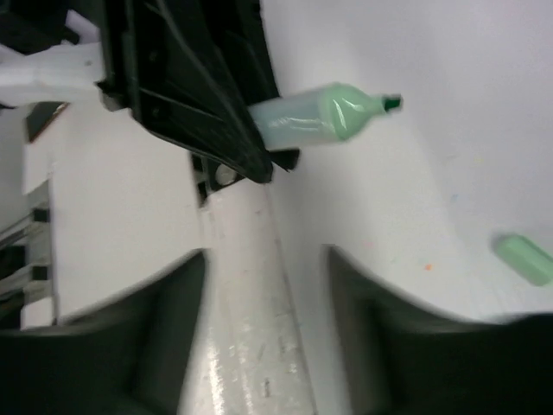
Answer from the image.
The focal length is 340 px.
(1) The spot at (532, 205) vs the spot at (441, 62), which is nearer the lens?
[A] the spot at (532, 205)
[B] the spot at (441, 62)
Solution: A
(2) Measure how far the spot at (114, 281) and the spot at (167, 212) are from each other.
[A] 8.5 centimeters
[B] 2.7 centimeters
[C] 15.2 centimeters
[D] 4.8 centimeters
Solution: C
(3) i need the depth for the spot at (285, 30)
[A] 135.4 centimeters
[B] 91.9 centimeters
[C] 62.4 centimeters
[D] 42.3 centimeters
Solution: D
